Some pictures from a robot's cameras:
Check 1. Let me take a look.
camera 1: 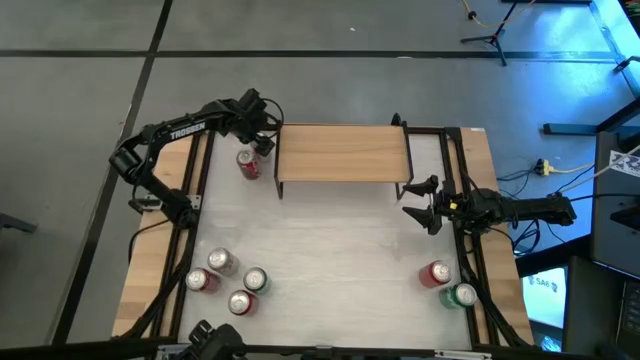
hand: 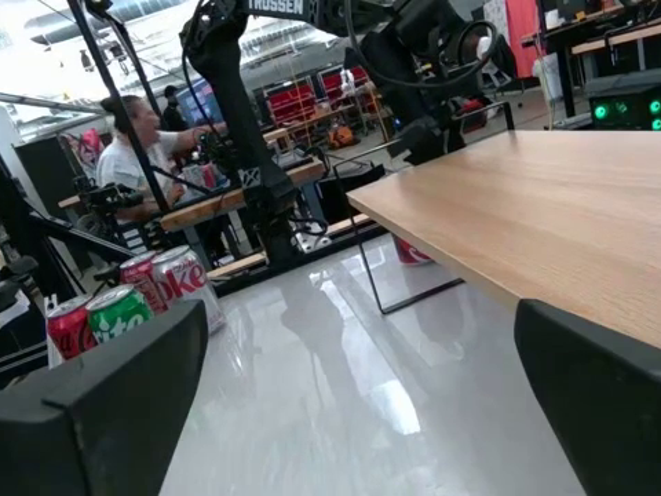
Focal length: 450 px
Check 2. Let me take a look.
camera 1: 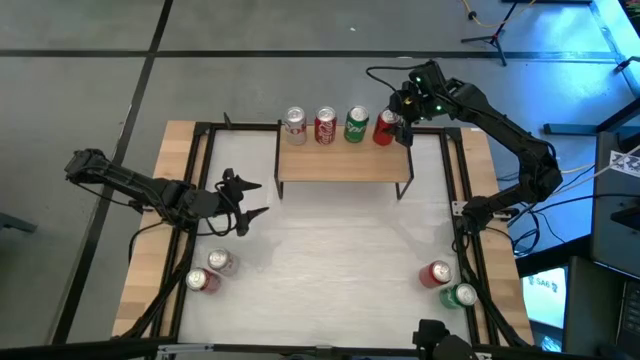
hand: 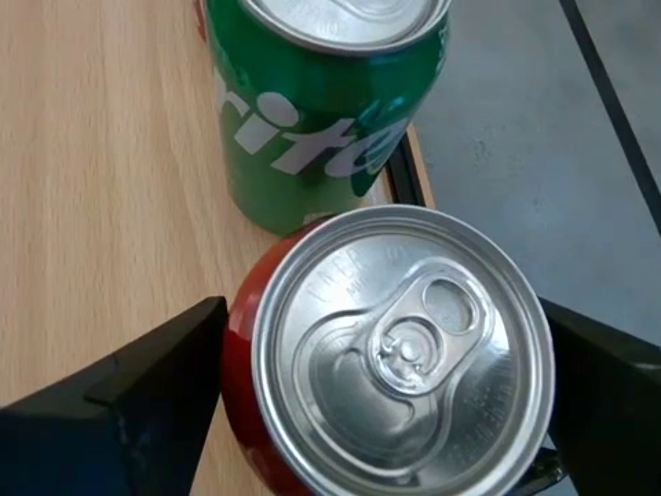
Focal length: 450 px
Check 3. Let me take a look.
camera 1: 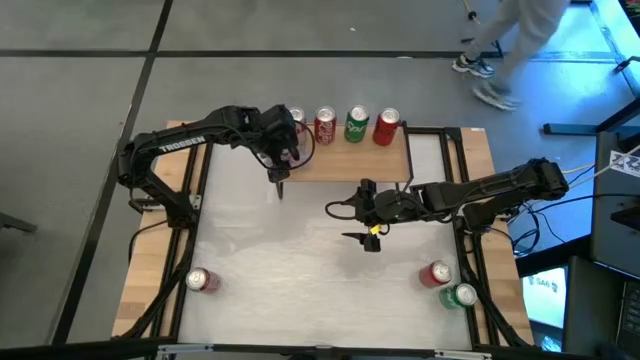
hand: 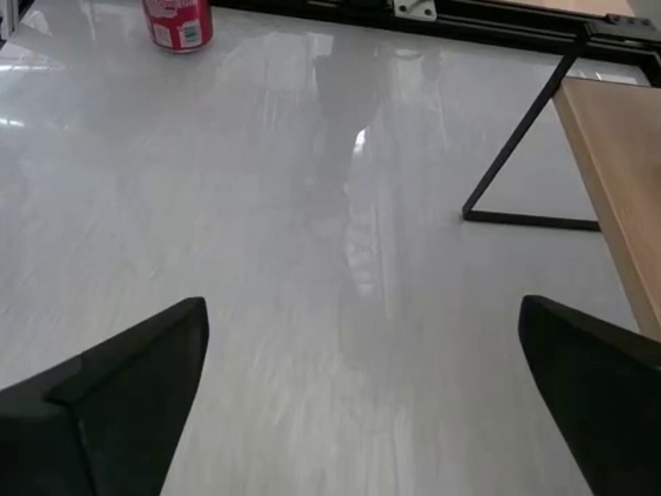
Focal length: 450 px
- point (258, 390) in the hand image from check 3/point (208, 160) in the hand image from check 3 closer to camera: point (258, 390) in the hand image from check 3
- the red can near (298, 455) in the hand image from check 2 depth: 7.1 centimetres
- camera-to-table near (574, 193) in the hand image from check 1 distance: 28.2 centimetres
